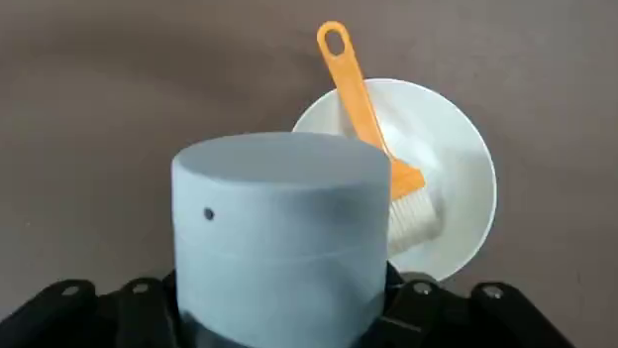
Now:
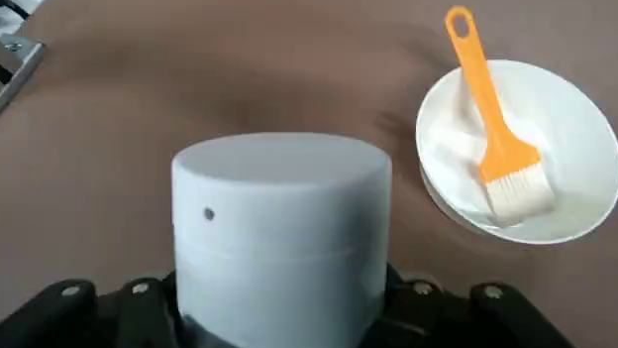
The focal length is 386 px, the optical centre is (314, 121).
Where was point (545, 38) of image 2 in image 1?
[441, 42]
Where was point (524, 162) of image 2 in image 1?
[410, 185]
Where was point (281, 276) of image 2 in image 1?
moved
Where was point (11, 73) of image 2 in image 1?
out of view
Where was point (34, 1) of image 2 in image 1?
out of view
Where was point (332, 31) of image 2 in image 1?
[216, 43]
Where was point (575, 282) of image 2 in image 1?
hidden
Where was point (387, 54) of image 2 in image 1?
[275, 67]
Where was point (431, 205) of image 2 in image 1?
hidden
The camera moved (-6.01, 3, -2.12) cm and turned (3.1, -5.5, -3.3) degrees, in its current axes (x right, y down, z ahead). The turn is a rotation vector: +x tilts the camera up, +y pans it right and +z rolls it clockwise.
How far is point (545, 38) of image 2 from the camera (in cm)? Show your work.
Match in image 1: (441, 42)
Lens distortion: small
Without the rotation = (441, 42) rotated by (-3.1, 5.5, 3.3) degrees = (486, 70)
Shift in x = 486 − 545 = -59 px
Pixels from centre = 486 − 314 = 172 px
Depth = (focal length × move right − pixels from centre × move ahead) ÷ shift = (386 × (-6.01) − 172 × (-2.12)) ÷ (-59) = (-2319.86 − (-364.64)) ÷ (-59) = -1955.22 ÷ (-59) = 33.1 cm
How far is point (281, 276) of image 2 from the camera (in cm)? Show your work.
Match in image 1: it moved, so can't triangulate
Depth by eye ≈ 8.2 cm
